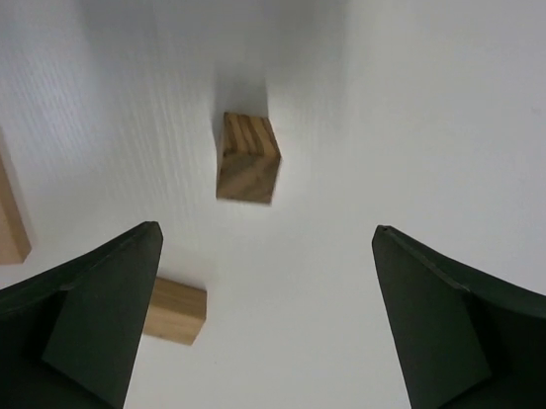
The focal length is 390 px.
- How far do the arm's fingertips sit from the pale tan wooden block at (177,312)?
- approximately 16.3 cm
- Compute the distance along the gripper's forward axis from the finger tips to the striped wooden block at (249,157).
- approximately 5.3 cm
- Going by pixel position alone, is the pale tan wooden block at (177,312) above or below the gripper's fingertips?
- below
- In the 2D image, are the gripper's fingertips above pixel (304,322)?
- yes
